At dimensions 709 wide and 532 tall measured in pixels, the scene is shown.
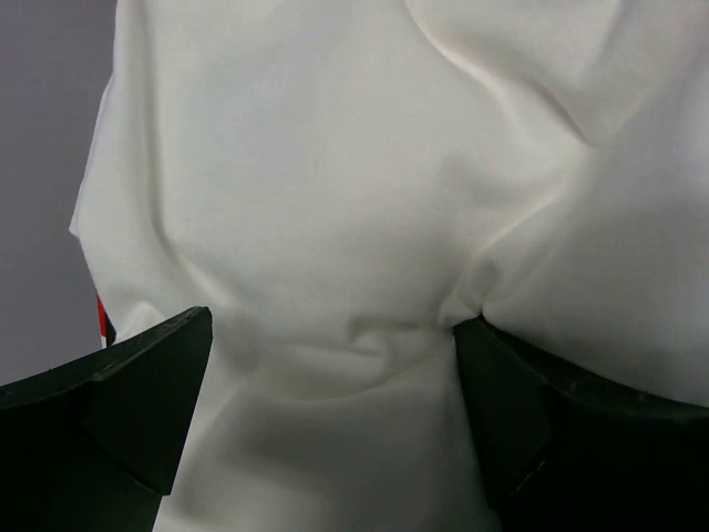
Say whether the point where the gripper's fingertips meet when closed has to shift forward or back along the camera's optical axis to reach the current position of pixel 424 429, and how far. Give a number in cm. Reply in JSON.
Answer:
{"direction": "back", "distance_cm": 2.5}

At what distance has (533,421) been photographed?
8.4cm

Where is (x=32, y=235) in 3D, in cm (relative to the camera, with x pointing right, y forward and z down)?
(-17.3, 23.8, -1.9)

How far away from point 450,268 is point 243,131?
0.07 metres

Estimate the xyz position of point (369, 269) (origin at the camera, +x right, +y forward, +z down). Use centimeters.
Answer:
(0.7, 12.2, 0.0)

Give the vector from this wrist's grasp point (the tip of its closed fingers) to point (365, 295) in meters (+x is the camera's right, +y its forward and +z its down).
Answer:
(0.011, -0.026, -0.010)

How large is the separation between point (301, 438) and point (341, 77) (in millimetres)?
106

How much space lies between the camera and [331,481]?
12.9 cm

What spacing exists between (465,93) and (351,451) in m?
0.11

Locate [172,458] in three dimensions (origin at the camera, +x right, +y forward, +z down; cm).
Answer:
(-4.7, 11.8, 5.1)

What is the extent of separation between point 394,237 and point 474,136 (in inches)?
1.32

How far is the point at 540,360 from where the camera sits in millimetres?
95

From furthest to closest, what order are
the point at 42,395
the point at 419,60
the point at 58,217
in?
the point at 58,217 > the point at 419,60 > the point at 42,395

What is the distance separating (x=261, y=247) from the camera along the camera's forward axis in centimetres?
13.0

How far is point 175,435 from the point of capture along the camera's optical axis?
4.70 inches

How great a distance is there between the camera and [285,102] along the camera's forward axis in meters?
0.13

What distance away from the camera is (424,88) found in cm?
11.6

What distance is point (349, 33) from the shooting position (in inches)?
4.68

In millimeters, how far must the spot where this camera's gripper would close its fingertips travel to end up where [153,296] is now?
63

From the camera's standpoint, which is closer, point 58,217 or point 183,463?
point 183,463

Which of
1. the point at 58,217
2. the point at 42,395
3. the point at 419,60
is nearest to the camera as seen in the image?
the point at 42,395

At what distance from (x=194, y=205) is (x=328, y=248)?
0.05m

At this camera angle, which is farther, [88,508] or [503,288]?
[503,288]

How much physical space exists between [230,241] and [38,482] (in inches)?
3.13

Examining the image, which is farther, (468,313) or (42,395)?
(468,313)

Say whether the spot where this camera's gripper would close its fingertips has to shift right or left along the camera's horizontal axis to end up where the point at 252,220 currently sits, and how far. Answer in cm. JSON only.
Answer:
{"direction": "left", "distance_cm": 2.3}

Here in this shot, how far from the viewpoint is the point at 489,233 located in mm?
119
